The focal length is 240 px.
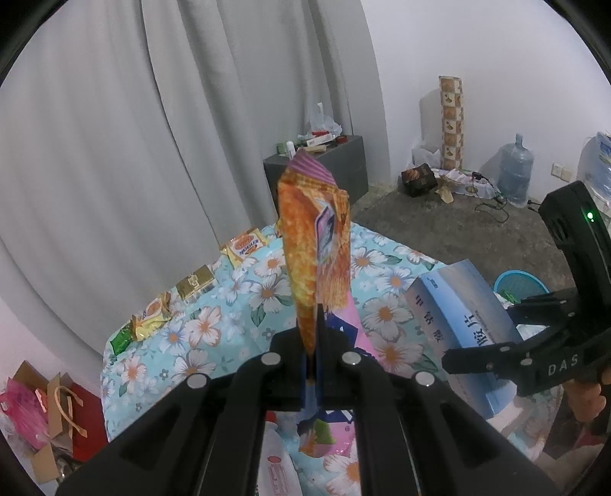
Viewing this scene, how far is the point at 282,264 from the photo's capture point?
1.189 feet

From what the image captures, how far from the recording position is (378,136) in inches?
48.44

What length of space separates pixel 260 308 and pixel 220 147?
0.812 meters

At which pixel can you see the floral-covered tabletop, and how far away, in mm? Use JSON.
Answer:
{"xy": [199, 328], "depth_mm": 307}

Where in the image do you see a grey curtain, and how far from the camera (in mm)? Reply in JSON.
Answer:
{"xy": [152, 133], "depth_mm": 681}

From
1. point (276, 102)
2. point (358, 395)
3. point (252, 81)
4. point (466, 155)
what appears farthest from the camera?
point (466, 155)

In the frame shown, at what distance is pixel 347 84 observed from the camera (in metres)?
1.122

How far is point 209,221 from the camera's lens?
1.027 metres

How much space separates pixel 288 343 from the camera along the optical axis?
0.295 feet

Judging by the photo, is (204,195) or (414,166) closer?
(204,195)

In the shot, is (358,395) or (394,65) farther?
(394,65)

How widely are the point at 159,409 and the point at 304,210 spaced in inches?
3.56

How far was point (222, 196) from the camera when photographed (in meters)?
0.981

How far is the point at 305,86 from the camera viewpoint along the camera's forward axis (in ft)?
3.641

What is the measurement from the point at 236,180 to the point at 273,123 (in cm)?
38.9

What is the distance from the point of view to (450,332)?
0.495 ft

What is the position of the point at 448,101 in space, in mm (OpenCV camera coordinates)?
(888, -953, 1002)

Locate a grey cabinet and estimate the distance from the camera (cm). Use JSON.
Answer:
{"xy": [343, 164], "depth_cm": 116.5}

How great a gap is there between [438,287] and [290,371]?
155 millimetres

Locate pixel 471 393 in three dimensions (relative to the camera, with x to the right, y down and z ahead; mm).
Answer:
(128, 104, 123)
